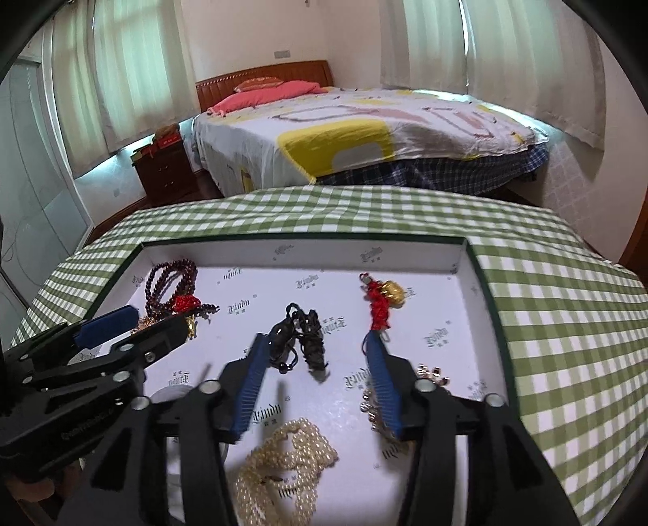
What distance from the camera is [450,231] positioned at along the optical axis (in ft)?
0.727

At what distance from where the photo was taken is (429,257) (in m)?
0.183

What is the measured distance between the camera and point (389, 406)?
7.6 centimetres

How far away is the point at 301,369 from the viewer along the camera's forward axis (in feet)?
0.491

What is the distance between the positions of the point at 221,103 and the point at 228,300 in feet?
6.945

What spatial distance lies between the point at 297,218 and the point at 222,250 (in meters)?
0.087

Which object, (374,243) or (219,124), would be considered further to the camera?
(219,124)

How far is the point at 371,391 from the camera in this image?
0.133m

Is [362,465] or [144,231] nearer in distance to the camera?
[362,465]

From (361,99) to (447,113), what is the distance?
35.0cm

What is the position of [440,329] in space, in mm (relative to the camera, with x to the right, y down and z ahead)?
(86, 36, 154)

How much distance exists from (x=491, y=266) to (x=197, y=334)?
259mm

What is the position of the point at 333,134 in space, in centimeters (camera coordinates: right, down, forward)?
(3.0, -24.2, 36.6)

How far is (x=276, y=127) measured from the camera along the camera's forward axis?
42.3 cm

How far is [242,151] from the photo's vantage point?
49.8 cm

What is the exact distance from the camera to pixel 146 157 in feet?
4.747

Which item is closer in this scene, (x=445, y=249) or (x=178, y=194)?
(x=445, y=249)
